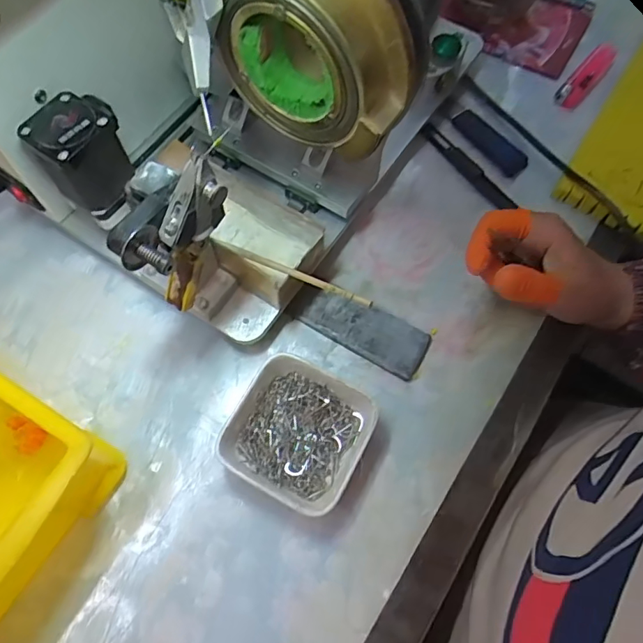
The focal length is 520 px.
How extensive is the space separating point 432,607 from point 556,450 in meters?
0.134

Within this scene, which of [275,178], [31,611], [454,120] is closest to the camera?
[31,611]

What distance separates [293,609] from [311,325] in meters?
0.178

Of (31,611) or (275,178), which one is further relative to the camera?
(275,178)

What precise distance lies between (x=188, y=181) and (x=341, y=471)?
19.0cm

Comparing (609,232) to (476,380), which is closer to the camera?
(476,380)

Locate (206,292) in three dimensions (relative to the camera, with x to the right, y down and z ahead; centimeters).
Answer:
(-7.7, -1.9, 34.4)

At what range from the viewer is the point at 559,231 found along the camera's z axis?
30.8cm

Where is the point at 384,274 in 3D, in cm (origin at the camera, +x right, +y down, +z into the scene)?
(4.7, -3.5, 38.5)

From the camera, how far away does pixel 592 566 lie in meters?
0.223

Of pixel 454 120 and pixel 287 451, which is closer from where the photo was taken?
pixel 287 451

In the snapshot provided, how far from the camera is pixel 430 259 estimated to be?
385 millimetres

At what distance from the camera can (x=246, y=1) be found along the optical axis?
24.4 centimetres

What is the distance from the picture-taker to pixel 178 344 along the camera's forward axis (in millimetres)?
360

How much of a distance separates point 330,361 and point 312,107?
0.165 meters

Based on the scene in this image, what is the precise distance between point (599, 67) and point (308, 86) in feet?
1.008

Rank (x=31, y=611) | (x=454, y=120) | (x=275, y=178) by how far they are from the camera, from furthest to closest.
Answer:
(x=454, y=120)
(x=275, y=178)
(x=31, y=611)

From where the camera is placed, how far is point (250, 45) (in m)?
0.270

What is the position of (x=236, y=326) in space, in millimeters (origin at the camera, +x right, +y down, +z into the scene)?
(-57, 4, 346)

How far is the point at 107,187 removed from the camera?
0.347 m

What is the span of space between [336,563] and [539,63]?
0.443 m

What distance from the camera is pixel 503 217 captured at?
31.1 cm

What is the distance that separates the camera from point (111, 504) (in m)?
0.320
